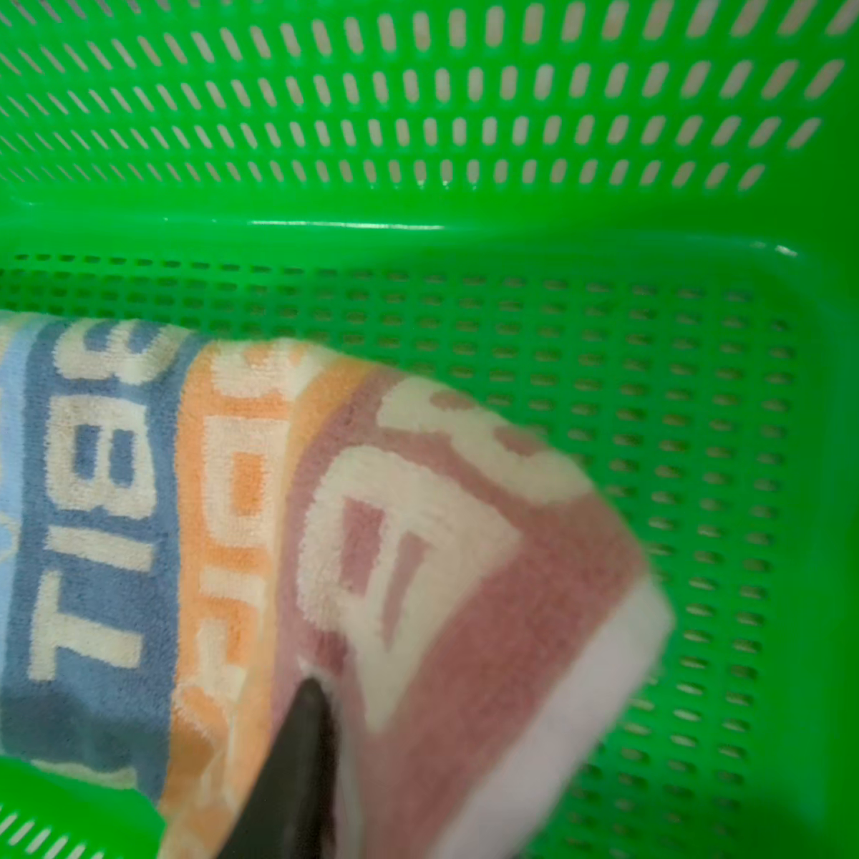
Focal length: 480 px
The striped RABBIT towel seen at <93, 521>, left or right of the fingertips, and how much in inches? Answer in a sentence. Lining my fingers up with the striped RABBIT towel seen at <93, 521> takes a sideways move of 3.3 inches to the left.
Camera distance of the striped RABBIT towel seen at <93, 521> in inches? Answer in a sentence. Looking through the camera, the striped RABBIT towel seen at <93, 521> is about 6.1 inches away.
